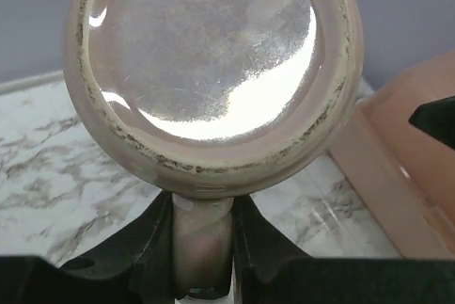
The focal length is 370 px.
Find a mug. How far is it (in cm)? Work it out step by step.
Position in the image: (212, 72)
Edge pixels: (99, 143), (355, 2)
Span in the image = √((355 − 99)² + (143 − 2)²) = 292 px
Physical span ≈ 7.6 cm
Distance from the camera = focal length × physical span ÷ span in the image = 370 × 7.6 ÷ 292 = 9.6 cm
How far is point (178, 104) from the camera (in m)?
0.095
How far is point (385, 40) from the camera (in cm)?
75.3
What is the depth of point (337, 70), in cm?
9.4
